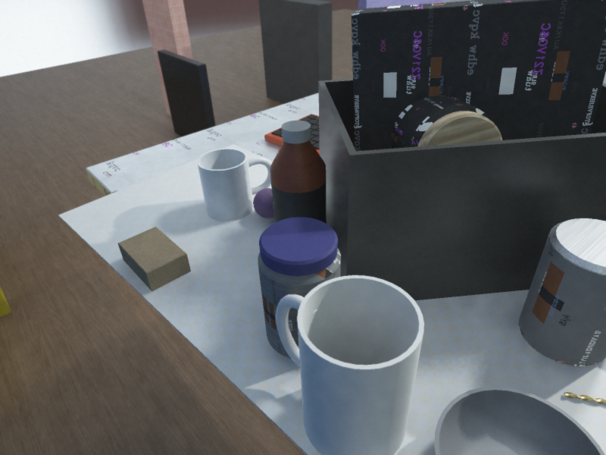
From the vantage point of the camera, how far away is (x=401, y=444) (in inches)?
12.94

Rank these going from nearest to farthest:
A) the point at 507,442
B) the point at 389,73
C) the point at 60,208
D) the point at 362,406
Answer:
the point at 362,406, the point at 507,442, the point at 389,73, the point at 60,208

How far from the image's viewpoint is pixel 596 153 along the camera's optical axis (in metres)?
0.372

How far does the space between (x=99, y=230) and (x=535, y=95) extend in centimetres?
53.0

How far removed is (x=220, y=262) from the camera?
0.513 metres

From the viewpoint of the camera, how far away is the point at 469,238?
411mm

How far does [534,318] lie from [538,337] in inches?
0.67

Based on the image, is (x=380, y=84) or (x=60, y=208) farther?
(x=60, y=208)

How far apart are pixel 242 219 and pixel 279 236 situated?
0.238 m

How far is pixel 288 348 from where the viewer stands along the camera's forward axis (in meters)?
0.359

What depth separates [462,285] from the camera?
1.463 feet

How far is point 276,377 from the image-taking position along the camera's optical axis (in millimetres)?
382

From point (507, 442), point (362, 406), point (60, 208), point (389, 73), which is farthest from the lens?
point (60, 208)

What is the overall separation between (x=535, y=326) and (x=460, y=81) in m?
0.235

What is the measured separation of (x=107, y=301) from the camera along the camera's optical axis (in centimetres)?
149.0

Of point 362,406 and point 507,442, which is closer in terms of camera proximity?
point 362,406

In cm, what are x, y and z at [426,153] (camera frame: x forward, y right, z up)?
(35.6, 10.1, 6.0)

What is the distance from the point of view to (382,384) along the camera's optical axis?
262 millimetres

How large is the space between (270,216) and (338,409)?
32.7 cm

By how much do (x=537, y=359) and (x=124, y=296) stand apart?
1395 mm

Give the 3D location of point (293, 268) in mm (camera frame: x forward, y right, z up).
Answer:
(332, -7, -31)

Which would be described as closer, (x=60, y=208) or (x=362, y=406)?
(x=362, y=406)

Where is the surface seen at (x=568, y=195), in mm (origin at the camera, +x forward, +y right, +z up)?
(394, 239, 29)
